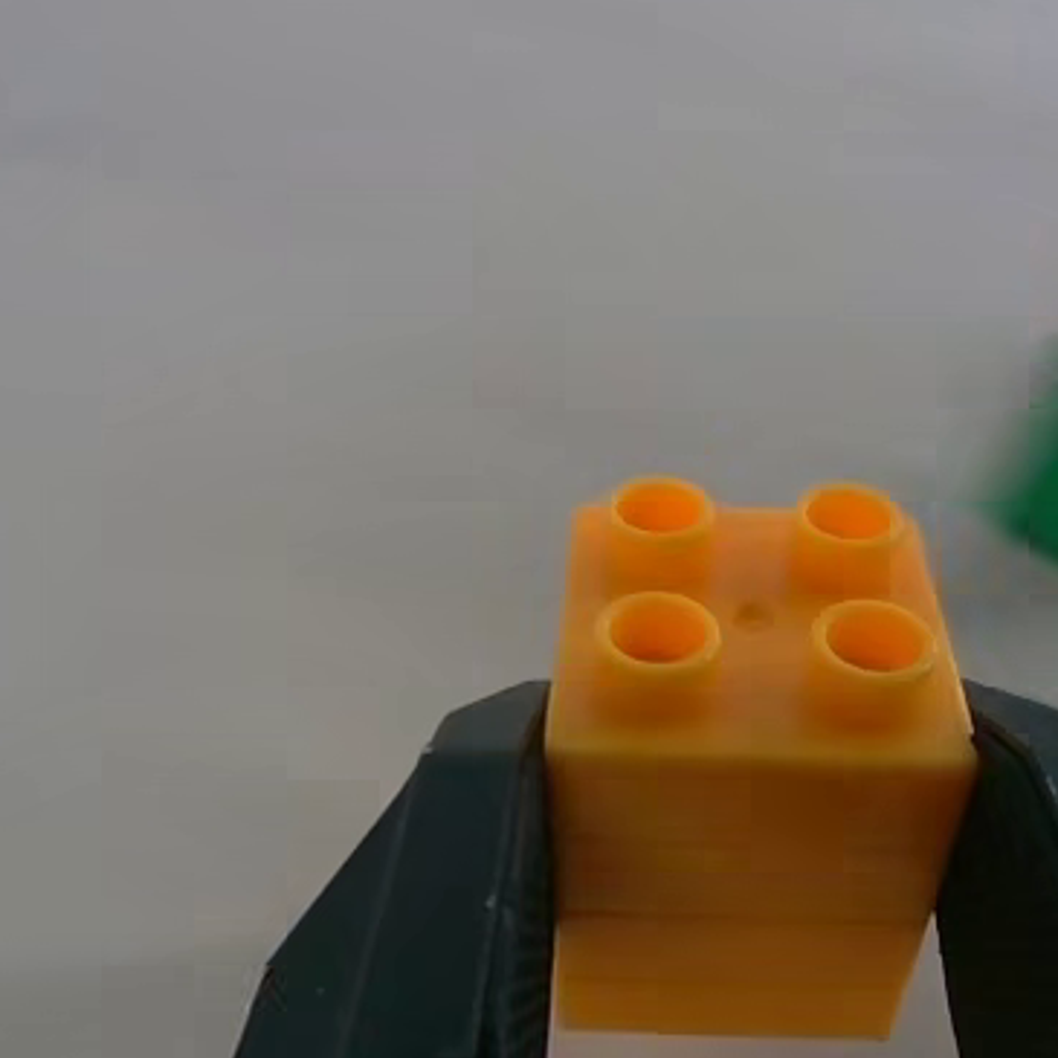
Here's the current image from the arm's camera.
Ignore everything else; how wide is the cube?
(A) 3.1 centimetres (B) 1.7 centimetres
A
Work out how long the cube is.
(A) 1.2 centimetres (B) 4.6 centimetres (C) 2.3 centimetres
B
